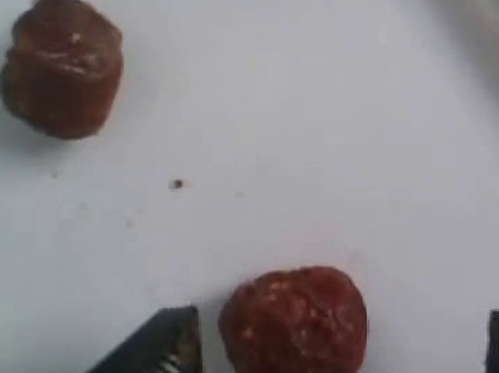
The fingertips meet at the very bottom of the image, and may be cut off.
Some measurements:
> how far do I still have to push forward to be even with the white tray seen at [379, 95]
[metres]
Approx. 0.030 m.
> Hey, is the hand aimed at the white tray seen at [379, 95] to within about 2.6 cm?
No.
